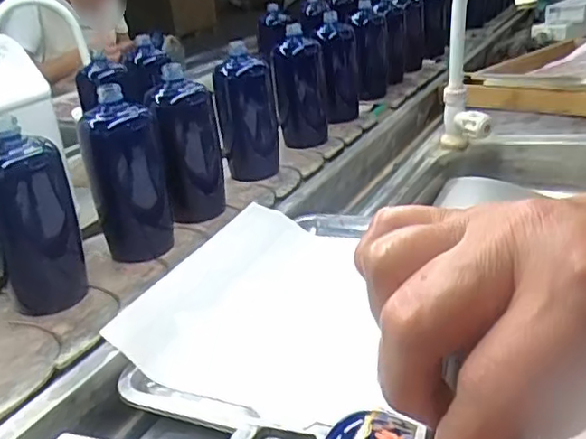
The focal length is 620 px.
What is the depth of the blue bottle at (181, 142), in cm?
77.6
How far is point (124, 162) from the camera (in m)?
0.671
